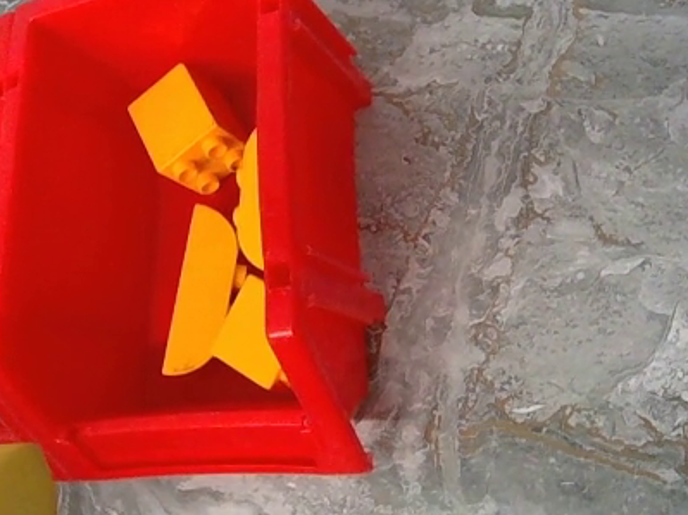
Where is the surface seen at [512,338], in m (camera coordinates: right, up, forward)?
(0.059, -0.028, 0.236)

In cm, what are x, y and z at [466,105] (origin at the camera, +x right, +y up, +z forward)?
(4.8, 6.0, 26.1)

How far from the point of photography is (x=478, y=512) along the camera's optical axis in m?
0.230

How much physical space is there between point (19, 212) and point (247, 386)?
105mm

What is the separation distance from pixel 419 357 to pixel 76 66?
0.586ft

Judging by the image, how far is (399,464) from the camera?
0.245 metres

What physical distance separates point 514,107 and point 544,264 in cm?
6.2

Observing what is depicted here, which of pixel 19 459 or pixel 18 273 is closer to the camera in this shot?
pixel 19 459

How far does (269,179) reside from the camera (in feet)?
0.648

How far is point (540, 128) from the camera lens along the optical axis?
24.6 cm

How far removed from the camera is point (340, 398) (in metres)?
0.205

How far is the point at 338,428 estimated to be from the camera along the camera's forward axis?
0.681 ft

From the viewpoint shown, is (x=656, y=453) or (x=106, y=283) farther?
(x=106, y=283)

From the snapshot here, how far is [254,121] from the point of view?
0.966 ft

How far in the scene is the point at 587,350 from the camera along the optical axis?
225 millimetres

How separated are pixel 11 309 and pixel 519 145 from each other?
18.9 cm

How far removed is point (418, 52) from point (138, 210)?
5.47 inches

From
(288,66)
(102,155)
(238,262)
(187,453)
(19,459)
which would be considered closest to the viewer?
(19,459)

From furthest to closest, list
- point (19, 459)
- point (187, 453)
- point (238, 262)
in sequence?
1. point (238, 262)
2. point (187, 453)
3. point (19, 459)

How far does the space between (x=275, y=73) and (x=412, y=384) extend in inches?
4.76

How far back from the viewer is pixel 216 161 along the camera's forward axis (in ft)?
0.926

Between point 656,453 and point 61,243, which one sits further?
point 61,243

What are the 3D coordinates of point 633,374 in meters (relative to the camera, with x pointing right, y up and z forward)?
(0.095, -0.038, 0.217)
